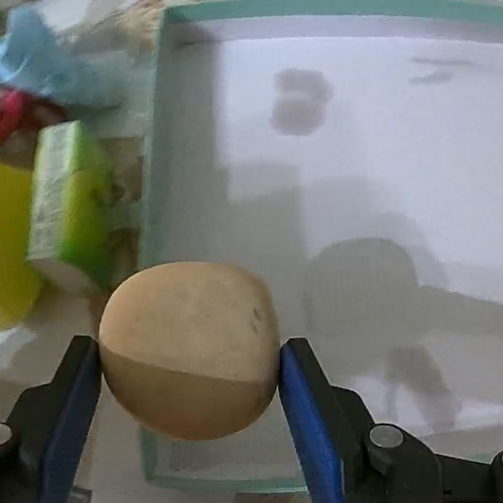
If this photo were flipped left to right, which half would the part of the small green-labelled box at (70, 190) appear in, left or right?
(A) right (B) left
Answer:
A
If the camera were level and pointing due north, would the small green-labelled box at (70, 190) be toward the west or east?
(A) west (B) east
Answer:
A
